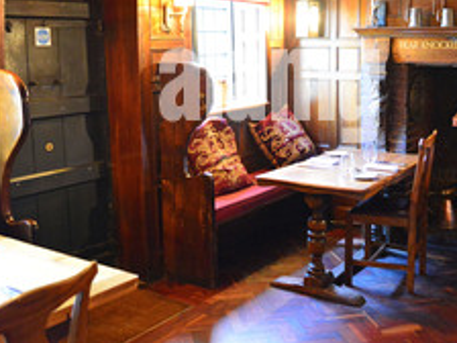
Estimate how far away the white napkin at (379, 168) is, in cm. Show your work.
Endpoints: (363, 167), (398, 167)
Real size ≈ 26.1 cm
Size in the image = 398 − 363 = 35 px
Focal length ≈ 610 px
Depth = focal length × real size / size in the image = 610 × 26.1 / 35 = 454.9 cm
